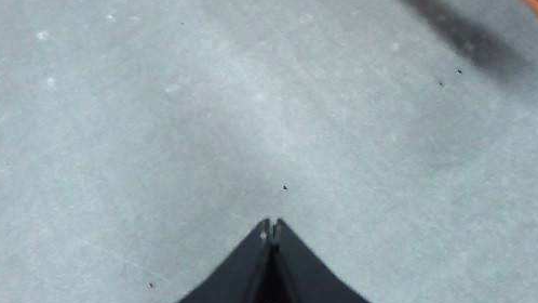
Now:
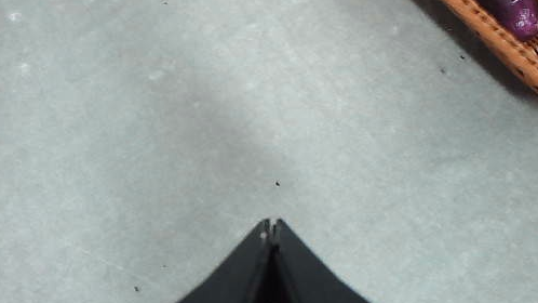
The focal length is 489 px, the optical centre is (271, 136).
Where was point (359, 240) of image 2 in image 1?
[362, 240]
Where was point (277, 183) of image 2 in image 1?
[284, 187]
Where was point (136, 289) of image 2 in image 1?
[151, 285]
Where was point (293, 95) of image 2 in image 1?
[300, 106]
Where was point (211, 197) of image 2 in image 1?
[222, 200]
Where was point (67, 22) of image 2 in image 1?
[91, 40]
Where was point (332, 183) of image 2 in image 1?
[336, 187]
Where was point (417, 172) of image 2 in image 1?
[417, 177]
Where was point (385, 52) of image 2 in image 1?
[386, 66]
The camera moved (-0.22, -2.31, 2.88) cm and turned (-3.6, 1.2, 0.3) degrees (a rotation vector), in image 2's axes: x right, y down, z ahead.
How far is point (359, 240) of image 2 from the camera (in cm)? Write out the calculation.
Same point in image 1: (362, 240)
Lens distortion: small
Corrected for the turn = (362, 240) rotated by (3.6, -1.2, -0.3) degrees = (351, 208)
Parallax in y = 208 - 240 = -32 px
Pixels from centre = 208 - 136 = 72 px
Depth = (focal length · move down - pixels from centre · move ahead) / parallax = (489 · (-2.31) - 72 · 2.88) / (-32) = (-1129.59 - 207.36) / (-32) = -1336.95 / (-32) = 41.8 cm
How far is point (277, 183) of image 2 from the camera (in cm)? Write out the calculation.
Same point in image 1: (284, 187)
Lens distortion: small
Corrected for the turn = (284, 187) rotated by (3.6, -1.2, -0.3) degrees = (274, 156)
Parallax in y = 156 - 183 = -27 px
Pixels from centre = 156 - 136 = 20 px
Depth = (focal length · move down - pixels from centre · move ahead) / parallax = (489 · (-2.31) - 20 · 2.88) / (-27) = (-1129.59 - 57.6) / (-27) = -1187.19 / (-27) = 44.0 cm
